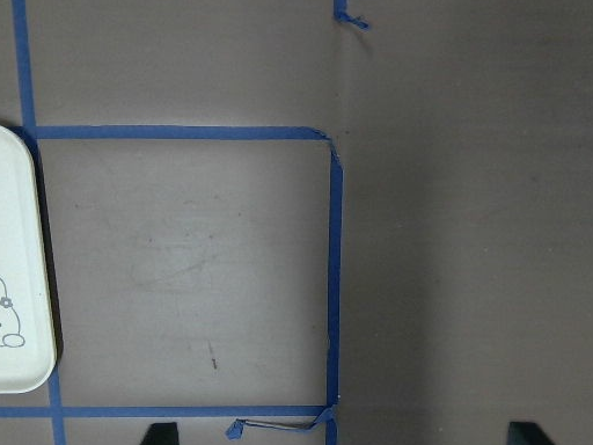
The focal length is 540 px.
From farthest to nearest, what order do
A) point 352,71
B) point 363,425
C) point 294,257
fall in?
point 363,425 → point 294,257 → point 352,71

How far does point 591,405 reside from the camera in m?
0.466

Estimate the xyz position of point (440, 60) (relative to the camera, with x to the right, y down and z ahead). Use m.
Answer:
(0.110, -0.124, 0.411)

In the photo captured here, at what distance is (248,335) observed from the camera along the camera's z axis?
0.453 meters

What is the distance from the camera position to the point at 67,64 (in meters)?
0.412

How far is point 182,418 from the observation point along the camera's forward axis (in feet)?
1.534

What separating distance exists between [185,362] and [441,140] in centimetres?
28.1

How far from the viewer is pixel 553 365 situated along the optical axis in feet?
1.505

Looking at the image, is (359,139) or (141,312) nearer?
(359,139)

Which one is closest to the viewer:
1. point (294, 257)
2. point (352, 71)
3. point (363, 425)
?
point (352, 71)

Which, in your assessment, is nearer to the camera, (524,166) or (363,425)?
(524,166)

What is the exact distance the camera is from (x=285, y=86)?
0.415 meters

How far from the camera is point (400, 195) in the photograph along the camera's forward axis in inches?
16.96

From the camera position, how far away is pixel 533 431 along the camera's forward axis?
13.5 cm

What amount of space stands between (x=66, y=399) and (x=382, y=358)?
276mm

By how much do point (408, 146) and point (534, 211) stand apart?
4.65 inches

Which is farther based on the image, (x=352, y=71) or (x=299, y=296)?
(x=299, y=296)

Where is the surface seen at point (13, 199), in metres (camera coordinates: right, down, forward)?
(-0.225, -0.018, 0.431)

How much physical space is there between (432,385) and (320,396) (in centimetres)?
9.9

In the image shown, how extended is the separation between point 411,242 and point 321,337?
4.36 inches

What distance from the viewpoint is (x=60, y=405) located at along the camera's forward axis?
46.5 centimetres

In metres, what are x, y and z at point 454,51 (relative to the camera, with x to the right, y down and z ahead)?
(0.121, -0.130, 0.410)

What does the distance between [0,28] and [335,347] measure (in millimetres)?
360
